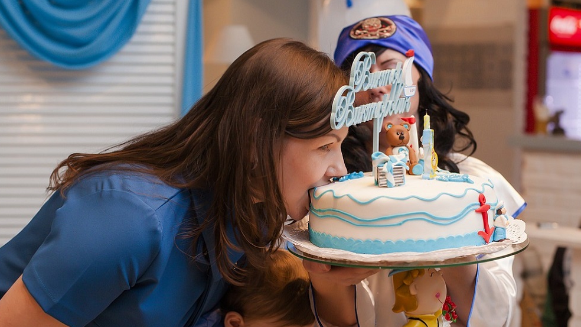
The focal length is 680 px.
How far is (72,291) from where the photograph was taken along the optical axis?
1.26 m

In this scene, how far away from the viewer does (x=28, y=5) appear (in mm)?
3227

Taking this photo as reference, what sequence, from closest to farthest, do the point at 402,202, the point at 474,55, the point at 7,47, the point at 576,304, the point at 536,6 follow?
the point at 402,202
the point at 576,304
the point at 7,47
the point at 474,55
the point at 536,6

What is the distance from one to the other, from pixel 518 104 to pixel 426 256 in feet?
16.2

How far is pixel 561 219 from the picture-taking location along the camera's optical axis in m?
5.63

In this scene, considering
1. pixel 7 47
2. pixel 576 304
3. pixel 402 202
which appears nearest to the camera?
pixel 402 202

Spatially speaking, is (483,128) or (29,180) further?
(483,128)

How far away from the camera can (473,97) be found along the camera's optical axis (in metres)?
6.05

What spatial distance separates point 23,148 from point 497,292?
8.73 feet

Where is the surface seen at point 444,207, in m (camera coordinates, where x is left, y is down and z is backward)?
(-0.31, 0.09, -1.35)

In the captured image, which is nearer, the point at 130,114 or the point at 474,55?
the point at 130,114

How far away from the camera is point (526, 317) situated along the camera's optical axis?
3492mm

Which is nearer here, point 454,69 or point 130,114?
point 130,114

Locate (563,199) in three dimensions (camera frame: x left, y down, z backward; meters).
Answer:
(-2.28, 0.30, -5.62)

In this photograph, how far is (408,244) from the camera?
134 cm

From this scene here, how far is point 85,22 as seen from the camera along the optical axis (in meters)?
3.33

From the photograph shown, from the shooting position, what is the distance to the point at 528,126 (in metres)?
7.70

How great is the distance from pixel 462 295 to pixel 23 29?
101 inches

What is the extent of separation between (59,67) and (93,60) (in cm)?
18

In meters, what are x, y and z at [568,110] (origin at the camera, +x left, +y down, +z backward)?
(-3.35, -0.64, -8.12)

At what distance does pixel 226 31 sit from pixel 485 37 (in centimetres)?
291

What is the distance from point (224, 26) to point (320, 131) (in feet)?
9.25

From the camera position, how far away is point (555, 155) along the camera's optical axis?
5.60 meters
